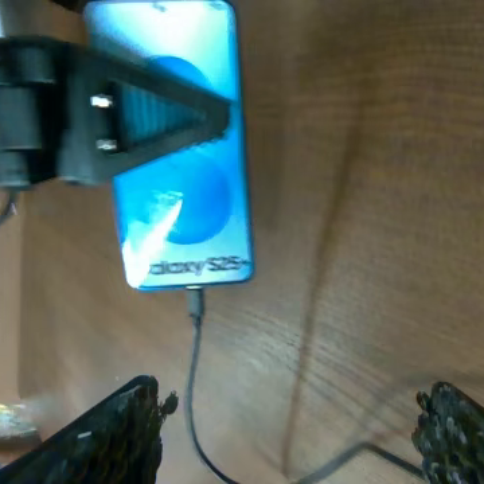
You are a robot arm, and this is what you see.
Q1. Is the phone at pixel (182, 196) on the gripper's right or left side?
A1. left

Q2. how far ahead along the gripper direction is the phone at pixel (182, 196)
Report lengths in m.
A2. 0.152

